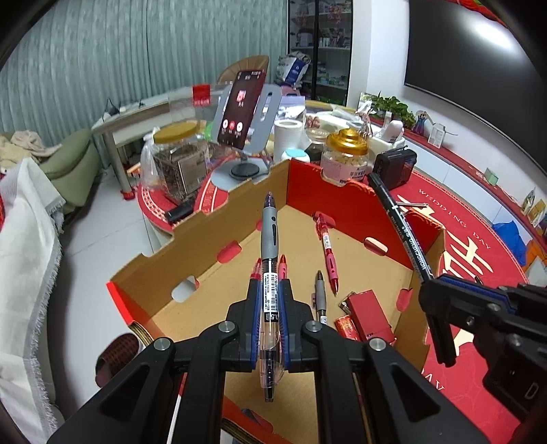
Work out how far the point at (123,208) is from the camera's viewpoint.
Estimated at 107.9 cm.

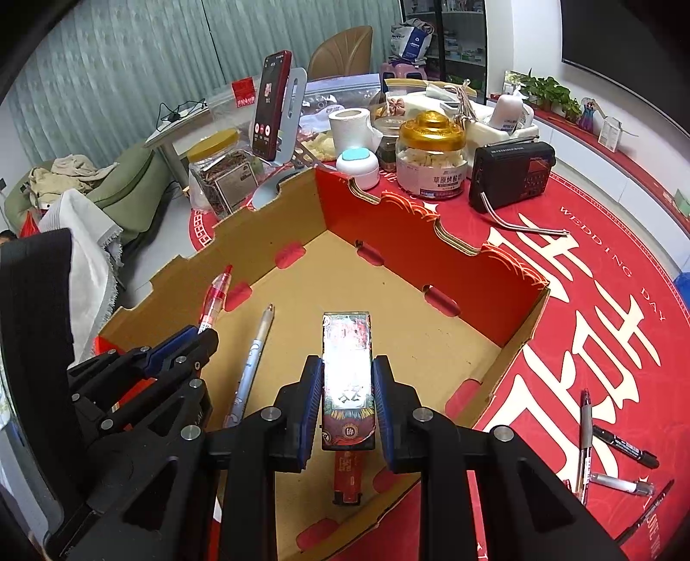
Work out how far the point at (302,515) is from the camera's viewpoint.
Estimated at 14.8 cm.

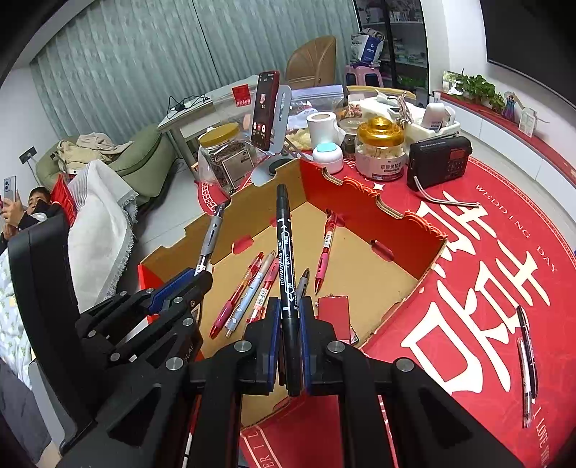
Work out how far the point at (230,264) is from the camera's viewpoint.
Estimated at 33.9 cm.

